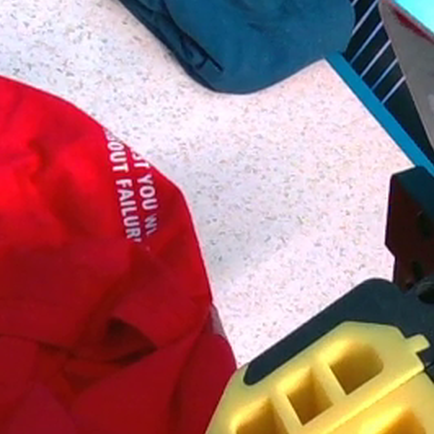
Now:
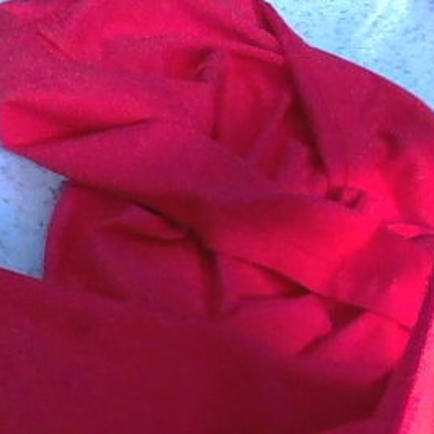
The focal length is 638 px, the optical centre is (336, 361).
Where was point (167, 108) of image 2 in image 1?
out of view
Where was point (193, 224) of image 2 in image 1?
out of view
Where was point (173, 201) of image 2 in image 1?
out of view
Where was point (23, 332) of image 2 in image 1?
out of view
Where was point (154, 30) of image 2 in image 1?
out of view
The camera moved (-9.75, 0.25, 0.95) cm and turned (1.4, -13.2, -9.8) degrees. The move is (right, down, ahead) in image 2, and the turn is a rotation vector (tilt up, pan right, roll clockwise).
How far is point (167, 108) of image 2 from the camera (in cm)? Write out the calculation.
Same point in image 1: out of view, so can't triangulate
Depth by eye ≈ 30.8 cm
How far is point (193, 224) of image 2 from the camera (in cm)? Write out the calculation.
Same point in image 1: out of view, so can't triangulate
Depth by eye ≈ 28.3 cm
